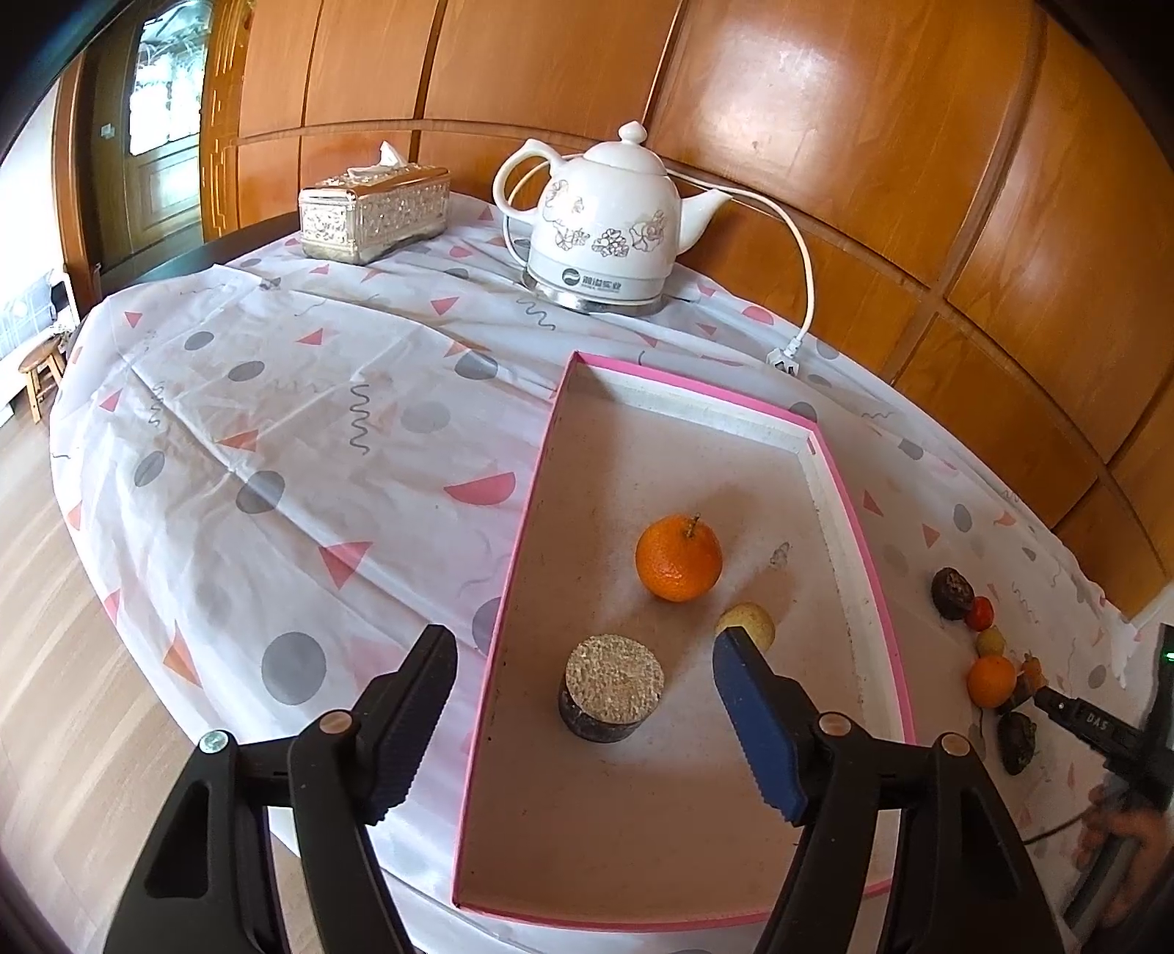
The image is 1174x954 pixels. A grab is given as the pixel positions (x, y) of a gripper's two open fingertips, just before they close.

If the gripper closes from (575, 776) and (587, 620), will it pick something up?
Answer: Yes

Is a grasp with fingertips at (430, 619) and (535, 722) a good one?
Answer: No

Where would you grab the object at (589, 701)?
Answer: [[544, 650], [660, 739]]

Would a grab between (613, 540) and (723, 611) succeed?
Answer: Yes

